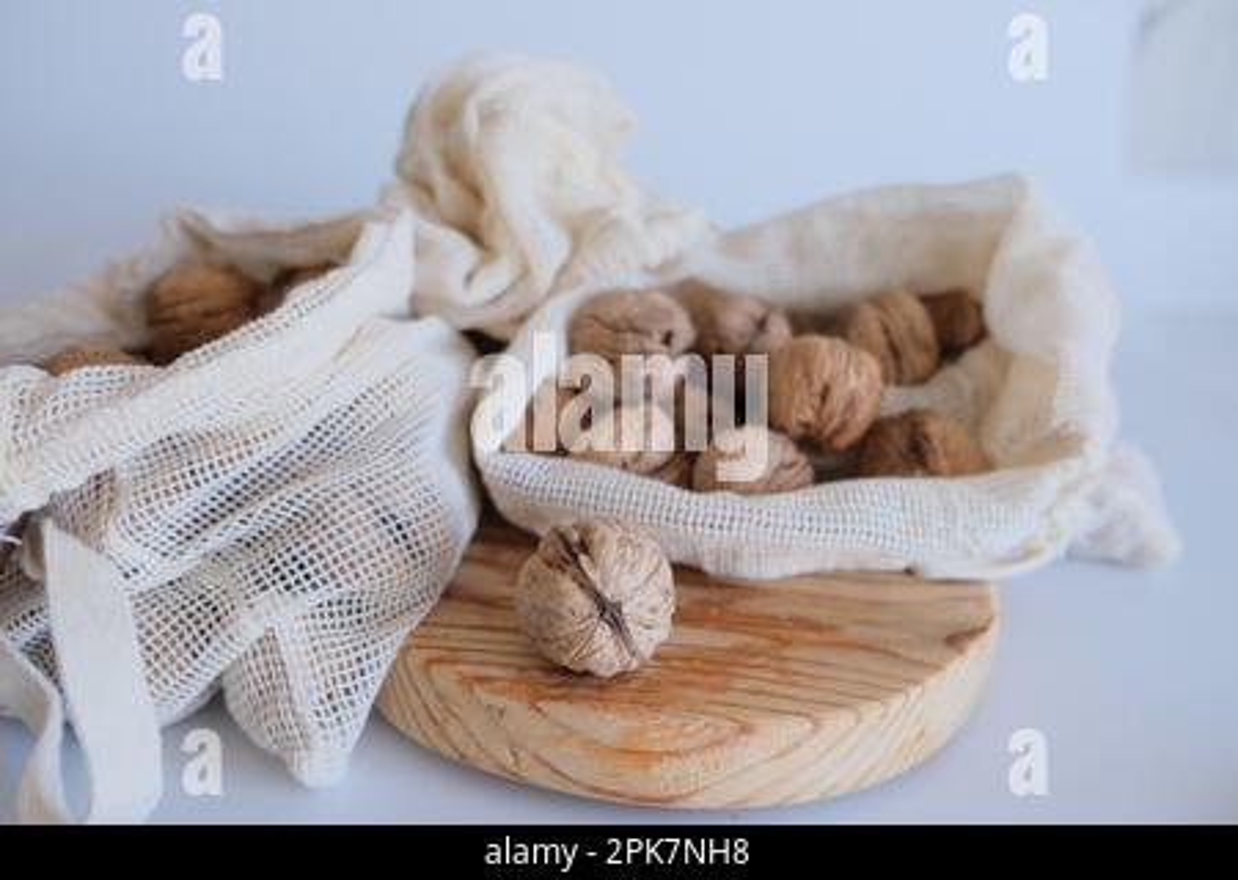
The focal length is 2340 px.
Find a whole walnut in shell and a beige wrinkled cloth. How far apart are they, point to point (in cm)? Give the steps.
Whole walnut in shell: at (595, 598), depth ≈ 55.4 cm
Beige wrinkled cloth: at (524, 191), depth ≈ 67.9 cm
Gap across the image ≈ 11.2 cm
Depth gap = 67.9 - 55.4 = 12.5 cm
Total distance = √(gap across the image² + depth gap²) = √(11.2² + 12.5²) = 16.8 cm
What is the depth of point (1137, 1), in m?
0.914
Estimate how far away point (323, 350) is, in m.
0.591
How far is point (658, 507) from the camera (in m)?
0.599
